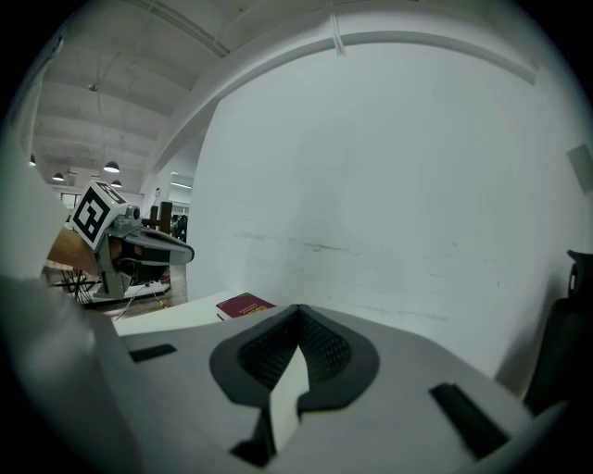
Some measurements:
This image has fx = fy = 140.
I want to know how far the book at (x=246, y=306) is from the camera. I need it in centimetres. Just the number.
44.9

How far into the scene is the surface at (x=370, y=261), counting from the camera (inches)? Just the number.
14.1

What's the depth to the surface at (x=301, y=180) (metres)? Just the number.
0.461

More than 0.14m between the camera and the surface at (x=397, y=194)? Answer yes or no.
Yes.

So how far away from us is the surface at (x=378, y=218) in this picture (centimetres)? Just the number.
35.2

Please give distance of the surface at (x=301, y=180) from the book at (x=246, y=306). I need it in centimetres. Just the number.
48.3

